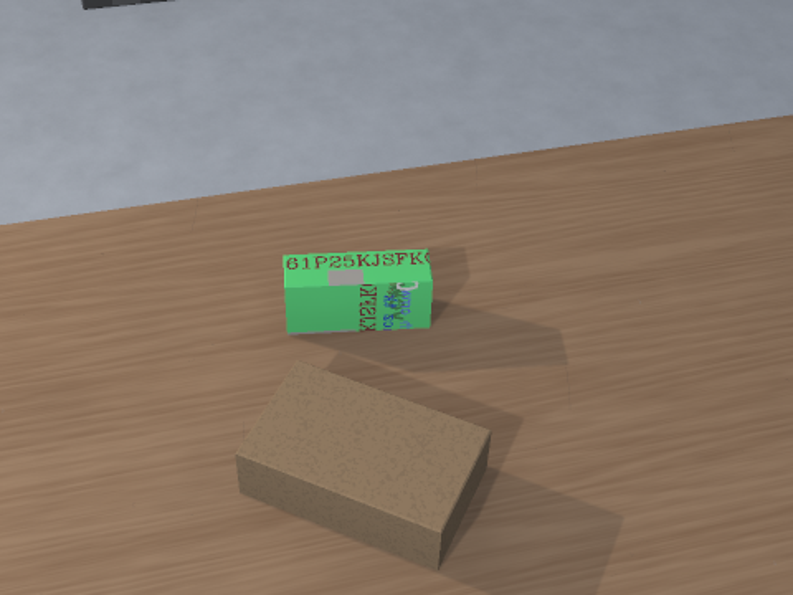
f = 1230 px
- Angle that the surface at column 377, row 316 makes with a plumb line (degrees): 0 degrees
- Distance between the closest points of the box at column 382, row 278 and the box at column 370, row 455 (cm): 4 cm
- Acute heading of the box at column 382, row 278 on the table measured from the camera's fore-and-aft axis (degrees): 83 degrees
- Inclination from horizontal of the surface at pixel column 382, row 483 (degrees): 0 degrees
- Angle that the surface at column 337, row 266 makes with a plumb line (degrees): 90 degrees
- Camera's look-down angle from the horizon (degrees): 47 degrees
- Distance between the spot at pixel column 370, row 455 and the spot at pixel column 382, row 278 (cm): 10 cm
